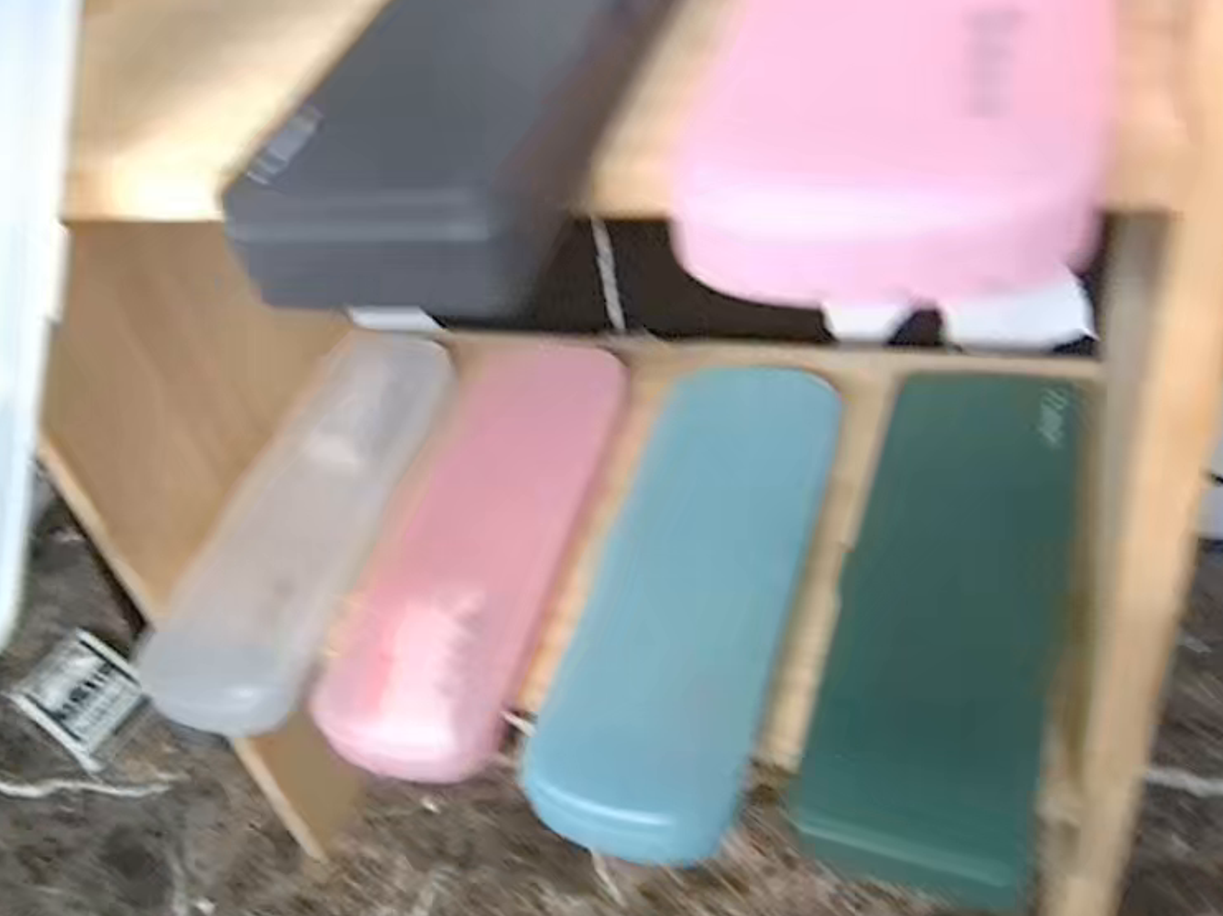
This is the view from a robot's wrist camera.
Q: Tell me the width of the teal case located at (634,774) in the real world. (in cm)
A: 7.2cm.
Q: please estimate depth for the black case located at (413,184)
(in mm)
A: 213mm.
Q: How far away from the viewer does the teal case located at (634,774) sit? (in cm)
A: 36.7cm.
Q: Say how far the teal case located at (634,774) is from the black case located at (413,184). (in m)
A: 0.223m.
